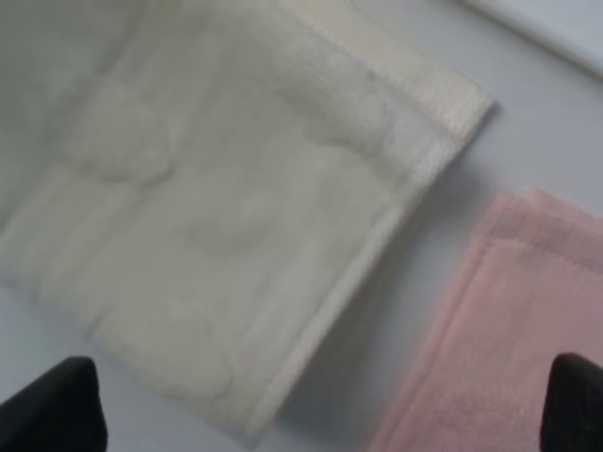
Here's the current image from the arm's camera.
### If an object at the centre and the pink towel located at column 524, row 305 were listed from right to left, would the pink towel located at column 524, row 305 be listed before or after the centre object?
Before.

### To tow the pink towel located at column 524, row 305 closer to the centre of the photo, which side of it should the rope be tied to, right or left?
Left.

